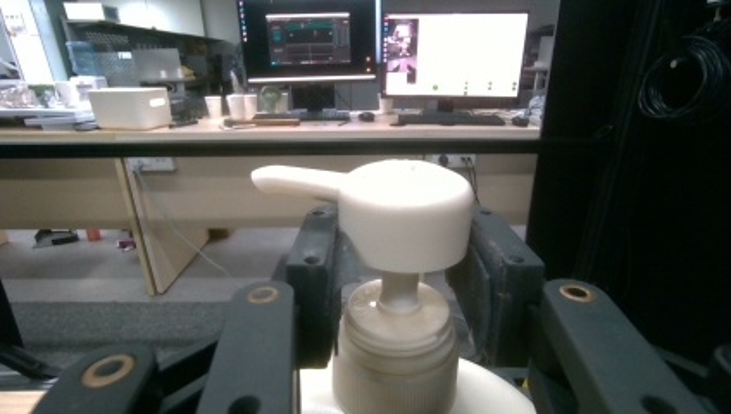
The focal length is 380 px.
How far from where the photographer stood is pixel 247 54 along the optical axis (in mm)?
1650

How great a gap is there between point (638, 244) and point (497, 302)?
1229 millimetres

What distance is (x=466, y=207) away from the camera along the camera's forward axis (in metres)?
0.085

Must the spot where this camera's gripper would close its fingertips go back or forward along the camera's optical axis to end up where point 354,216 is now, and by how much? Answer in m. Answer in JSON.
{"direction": "back", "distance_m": 0.027}

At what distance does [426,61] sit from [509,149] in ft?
2.527

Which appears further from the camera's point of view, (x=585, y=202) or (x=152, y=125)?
(x=152, y=125)

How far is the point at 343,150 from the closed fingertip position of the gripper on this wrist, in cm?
87.9

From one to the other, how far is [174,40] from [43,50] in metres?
1.388

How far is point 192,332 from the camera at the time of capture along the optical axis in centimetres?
145.6

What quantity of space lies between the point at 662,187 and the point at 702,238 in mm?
150

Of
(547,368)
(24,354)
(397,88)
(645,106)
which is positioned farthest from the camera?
(397,88)

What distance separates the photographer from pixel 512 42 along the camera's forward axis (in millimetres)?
1542

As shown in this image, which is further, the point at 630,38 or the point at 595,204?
the point at 595,204

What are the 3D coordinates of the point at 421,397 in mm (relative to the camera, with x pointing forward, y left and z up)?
(87, -14, -44)

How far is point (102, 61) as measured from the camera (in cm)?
429.1

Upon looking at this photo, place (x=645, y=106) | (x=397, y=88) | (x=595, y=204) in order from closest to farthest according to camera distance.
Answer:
(x=645, y=106) → (x=595, y=204) → (x=397, y=88)

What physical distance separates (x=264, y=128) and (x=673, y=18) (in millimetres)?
1246

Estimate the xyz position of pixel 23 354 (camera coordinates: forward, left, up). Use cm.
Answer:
(118.2, 108.2, -46.3)

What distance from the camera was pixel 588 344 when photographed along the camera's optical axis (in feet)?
0.189

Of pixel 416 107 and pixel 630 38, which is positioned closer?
pixel 630 38

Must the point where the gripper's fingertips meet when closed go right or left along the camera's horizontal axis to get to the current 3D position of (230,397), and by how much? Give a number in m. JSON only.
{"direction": "left", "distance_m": 0.027}

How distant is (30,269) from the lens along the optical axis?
1.866 m

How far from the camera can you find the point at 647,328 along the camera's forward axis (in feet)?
3.494

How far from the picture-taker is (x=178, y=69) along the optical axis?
444.2cm

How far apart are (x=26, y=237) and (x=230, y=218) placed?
1586mm

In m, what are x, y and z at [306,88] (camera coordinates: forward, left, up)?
(1.820, 0.282, 0.583)

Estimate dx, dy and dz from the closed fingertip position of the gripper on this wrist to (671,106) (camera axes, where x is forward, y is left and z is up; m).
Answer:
(0.742, -0.699, 0.244)
